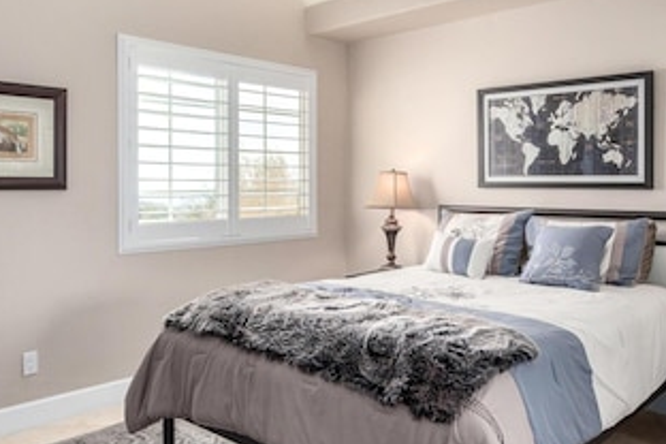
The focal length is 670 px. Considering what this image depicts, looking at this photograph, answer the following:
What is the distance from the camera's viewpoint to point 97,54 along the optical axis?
3.88 m

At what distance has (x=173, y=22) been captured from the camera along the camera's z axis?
13.9 ft

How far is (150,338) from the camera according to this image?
4275mm

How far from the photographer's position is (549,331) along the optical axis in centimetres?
247

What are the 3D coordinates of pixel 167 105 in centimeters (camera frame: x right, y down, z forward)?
(-104, -74, 422)

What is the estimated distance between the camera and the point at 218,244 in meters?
4.57

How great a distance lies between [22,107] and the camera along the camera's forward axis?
359 centimetres

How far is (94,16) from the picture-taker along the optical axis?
3860 millimetres

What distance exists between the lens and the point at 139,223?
414cm

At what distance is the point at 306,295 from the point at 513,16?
258cm

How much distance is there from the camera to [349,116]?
17.8 ft

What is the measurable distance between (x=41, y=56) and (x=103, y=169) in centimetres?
71

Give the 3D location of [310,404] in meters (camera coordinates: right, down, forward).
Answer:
(-0.07, 0.63, 2.36)

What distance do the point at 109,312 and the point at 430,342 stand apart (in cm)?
253

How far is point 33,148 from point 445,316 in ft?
8.09

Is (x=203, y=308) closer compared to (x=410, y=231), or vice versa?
(x=203, y=308)

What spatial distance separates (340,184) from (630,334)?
295cm

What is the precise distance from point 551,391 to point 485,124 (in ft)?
8.41

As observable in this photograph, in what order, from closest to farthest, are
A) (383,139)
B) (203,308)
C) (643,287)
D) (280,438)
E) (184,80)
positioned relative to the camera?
(280,438)
(203,308)
(643,287)
(184,80)
(383,139)

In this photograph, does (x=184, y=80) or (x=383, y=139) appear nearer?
(x=184, y=80)

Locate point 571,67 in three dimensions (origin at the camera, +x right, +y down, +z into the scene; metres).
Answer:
(1.50, -0.98, 4.08)

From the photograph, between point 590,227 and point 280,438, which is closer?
point 280,438

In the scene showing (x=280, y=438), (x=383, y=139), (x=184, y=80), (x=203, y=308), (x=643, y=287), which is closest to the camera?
(x=280, y=438)
